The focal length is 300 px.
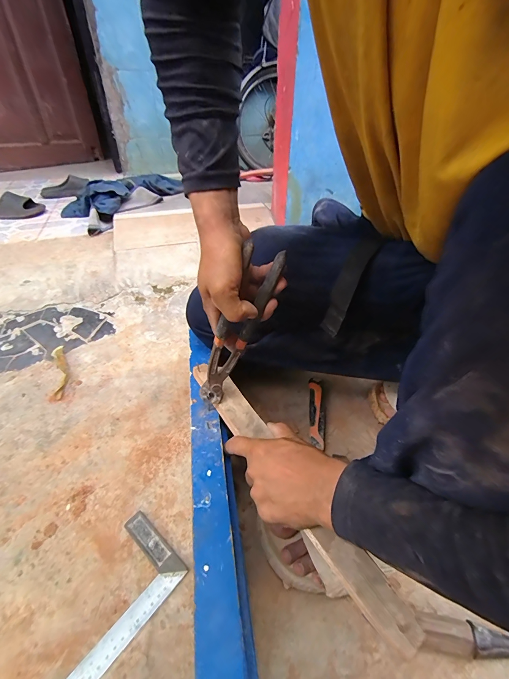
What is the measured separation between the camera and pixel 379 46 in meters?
0.163

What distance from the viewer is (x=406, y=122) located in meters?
0.188

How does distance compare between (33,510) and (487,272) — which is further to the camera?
(33,510)

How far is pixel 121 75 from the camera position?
1384 mm

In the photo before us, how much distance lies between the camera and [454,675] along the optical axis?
1.104 feet

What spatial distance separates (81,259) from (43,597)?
81.5cm

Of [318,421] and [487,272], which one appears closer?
[487,272]

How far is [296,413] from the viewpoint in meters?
0.612

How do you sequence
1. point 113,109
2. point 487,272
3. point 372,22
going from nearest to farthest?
point 487,272, point 372,22, point 113,109

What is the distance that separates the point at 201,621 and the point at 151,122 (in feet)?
6.289

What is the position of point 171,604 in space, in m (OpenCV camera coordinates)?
(-0.107, 0.338, 0.379)

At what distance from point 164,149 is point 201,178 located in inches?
63.82

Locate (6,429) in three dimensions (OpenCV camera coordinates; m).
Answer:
(-0.481, 0.174, 0.575)

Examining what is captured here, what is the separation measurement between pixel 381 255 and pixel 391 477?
24.4cm

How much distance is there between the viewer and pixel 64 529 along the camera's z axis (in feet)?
1.462

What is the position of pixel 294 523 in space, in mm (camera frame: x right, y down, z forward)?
(40, 186, 299)

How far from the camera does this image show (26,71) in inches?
62.50

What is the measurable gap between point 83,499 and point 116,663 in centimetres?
21.6

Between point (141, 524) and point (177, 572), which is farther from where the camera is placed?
point (141, 524)

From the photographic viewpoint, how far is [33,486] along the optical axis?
49.2cm

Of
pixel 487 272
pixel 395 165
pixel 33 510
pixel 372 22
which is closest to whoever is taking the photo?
pixel 487 272

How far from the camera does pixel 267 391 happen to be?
651mm

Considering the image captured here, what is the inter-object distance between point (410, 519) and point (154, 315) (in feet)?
2.421
